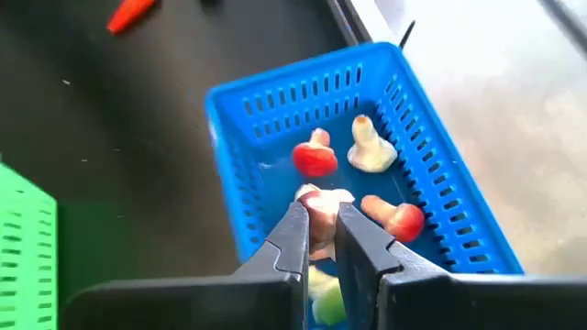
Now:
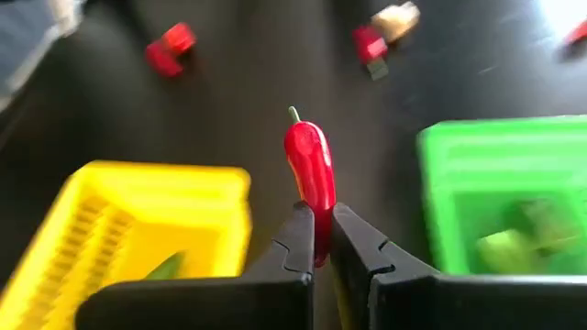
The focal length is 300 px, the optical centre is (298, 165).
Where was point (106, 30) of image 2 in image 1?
out of view
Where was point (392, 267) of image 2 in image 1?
on the gripper
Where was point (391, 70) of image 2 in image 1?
out of view
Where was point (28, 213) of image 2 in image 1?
out of view
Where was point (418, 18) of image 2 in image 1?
out of view
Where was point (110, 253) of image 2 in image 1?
out of view
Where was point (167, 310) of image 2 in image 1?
on the gripper
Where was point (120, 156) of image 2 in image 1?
out of view
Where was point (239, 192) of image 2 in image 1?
out of view
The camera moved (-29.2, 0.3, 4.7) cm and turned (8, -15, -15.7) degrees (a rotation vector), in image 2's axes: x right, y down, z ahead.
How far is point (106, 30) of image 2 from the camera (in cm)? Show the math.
Match in image 1: out of view, so can't triangulate
Depth by eye ≈ 38.9 cm
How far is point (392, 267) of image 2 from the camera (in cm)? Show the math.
Match in image 1: it moves with the camera, so can't triangulate
Depth by eye ≈ 6.3 cm
